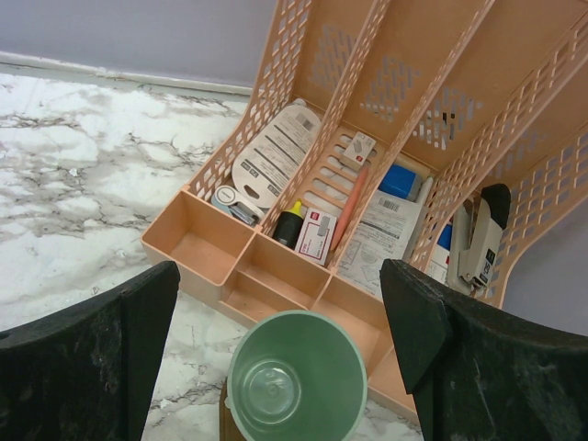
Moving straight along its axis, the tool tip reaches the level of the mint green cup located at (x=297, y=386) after 14 millimeters.
